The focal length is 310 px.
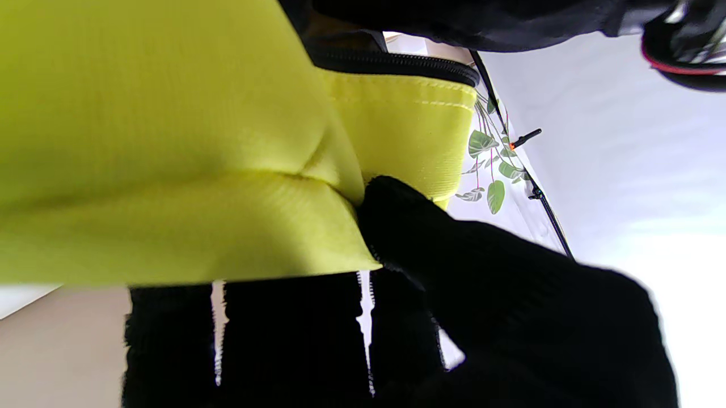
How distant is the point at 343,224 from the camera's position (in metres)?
0.09

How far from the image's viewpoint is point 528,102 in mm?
908

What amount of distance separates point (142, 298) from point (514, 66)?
1061 millimetres

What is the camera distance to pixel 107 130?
6.0cm

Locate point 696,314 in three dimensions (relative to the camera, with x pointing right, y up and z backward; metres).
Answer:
(0.957, -0.307, -0.834)

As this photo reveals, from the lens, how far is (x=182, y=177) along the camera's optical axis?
68 millimetres

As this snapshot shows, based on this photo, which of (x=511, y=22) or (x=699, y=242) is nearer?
(x=511, y=22)

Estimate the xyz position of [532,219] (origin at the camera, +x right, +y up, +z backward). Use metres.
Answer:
(0.564, -0.050, -0.949)

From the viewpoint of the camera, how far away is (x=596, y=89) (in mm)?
801

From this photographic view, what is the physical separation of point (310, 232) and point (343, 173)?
0.02 m

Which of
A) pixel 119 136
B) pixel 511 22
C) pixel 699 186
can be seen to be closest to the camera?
pixel 119 136

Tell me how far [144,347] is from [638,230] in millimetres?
1155

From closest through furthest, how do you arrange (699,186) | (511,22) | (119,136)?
(119,136) < (511,22) < (699,186)

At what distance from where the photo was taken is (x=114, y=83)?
5.9cm

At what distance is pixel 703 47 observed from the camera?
4.72 inches

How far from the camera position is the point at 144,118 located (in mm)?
62

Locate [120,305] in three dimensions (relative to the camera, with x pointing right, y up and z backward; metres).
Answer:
(-0.336, -0.151, -0.452)

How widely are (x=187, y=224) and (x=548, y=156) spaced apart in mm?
1075

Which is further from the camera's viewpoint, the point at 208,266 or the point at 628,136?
the point at 628,136

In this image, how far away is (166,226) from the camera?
2.71 inches

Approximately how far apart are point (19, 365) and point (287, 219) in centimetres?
56.1

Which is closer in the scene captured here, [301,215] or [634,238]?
[301,215]

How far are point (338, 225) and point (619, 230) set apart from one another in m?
1.12
